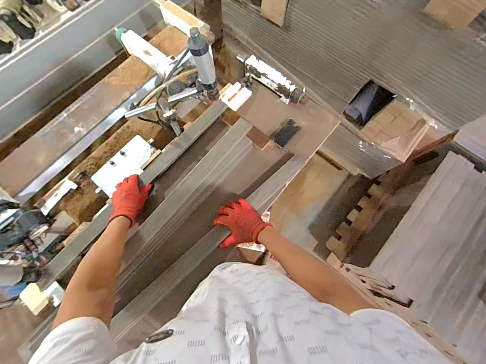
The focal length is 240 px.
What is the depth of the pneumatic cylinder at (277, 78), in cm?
84.4
